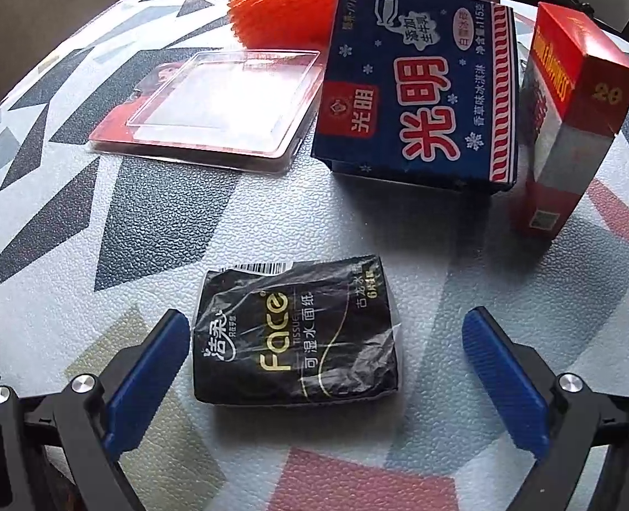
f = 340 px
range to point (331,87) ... 123 millimetres
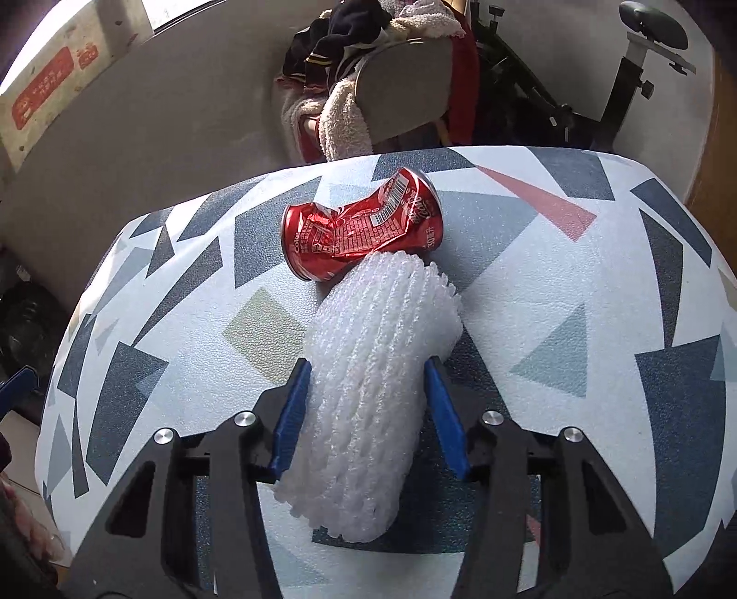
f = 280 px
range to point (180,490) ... 49 millimetres
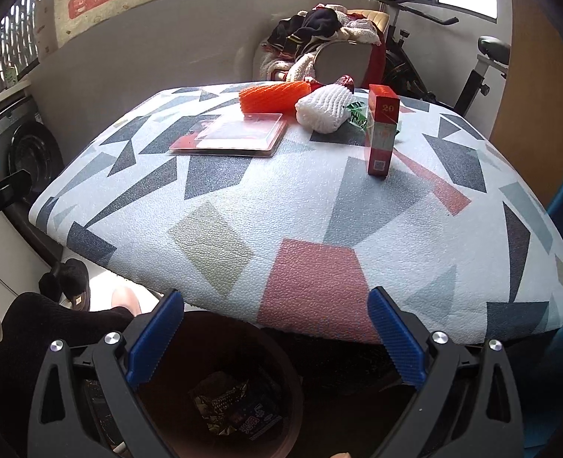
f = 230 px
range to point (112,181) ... 260 millimetres
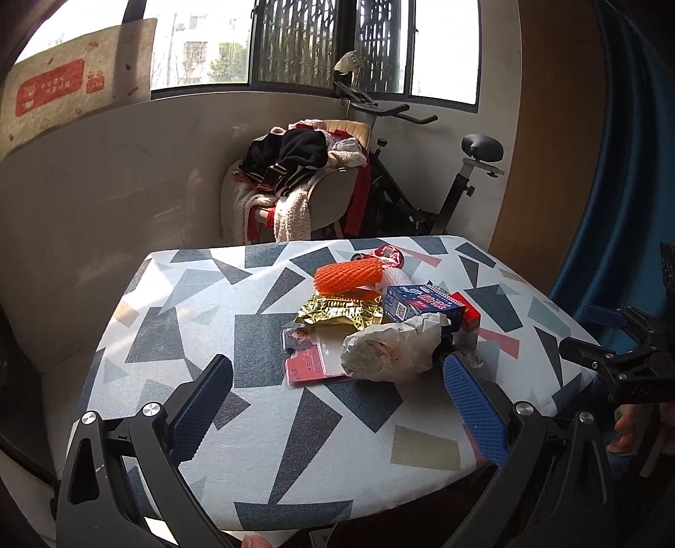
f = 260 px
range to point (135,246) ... 932 millimetres
